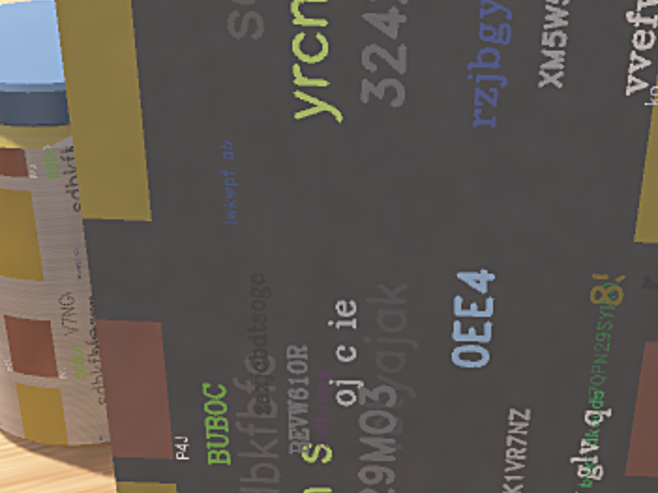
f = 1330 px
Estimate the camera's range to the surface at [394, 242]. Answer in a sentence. Relative to the camera, the surface at [394, 242] sits at a depth of 316 mm.
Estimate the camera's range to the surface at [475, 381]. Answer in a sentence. Relative to the camera, the surface at [475, 381] sits at a depth of 334 mm.
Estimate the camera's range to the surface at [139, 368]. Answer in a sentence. Relative to the camera, the surface at [139, 368] sits at a depth of 341 mm.
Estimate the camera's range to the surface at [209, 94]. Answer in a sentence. Relative to the camera, the surface at [209, 94] sits at a depth of 301 mm.
